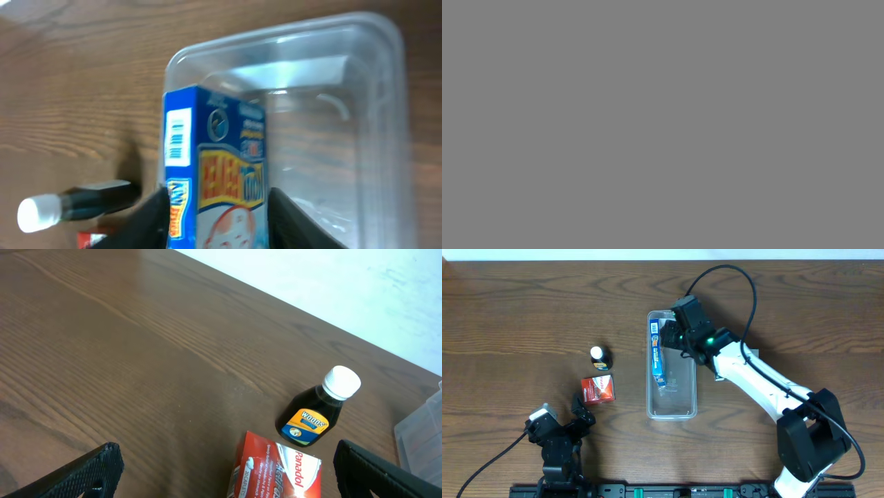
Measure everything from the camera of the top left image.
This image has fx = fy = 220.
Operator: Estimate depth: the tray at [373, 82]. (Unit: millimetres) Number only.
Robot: 183
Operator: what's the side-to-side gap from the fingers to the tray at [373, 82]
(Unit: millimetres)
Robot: 127 to the right
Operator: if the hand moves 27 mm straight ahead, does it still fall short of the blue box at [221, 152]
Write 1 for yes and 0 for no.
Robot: 1
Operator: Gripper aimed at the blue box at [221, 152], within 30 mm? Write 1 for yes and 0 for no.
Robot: 1
